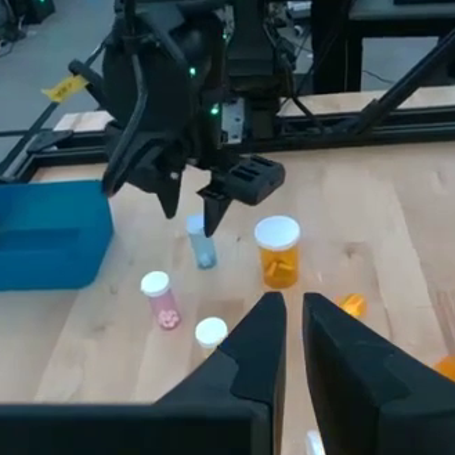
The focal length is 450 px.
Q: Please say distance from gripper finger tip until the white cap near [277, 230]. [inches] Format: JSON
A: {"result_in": 13.3}
